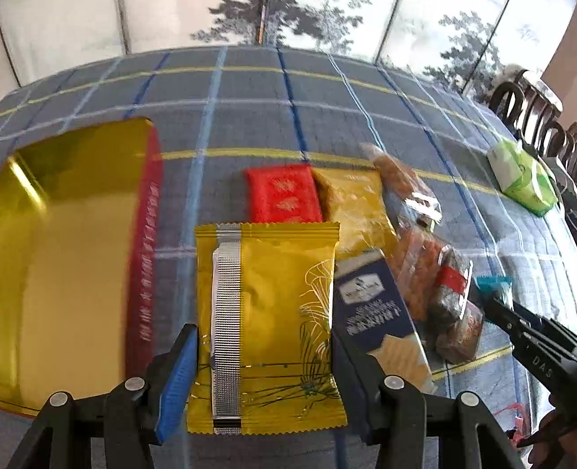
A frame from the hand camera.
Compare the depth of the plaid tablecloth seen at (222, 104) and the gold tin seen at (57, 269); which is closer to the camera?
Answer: The gold tin is the nearer one.
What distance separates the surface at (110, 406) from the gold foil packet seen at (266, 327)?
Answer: Estimated: 7.0 cm.
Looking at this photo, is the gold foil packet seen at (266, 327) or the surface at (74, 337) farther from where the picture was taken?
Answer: The surface at (74, 337) lies farther out.
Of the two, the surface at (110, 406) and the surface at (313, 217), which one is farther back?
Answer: Farther: the surface at (313, 217)
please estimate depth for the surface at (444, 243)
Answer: About 21.1 cm.
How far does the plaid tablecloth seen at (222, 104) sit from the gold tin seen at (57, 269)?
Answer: It comes to 26.2 cm.
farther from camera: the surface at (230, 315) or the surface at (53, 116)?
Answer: The surface at (53, 116) lies farther out.
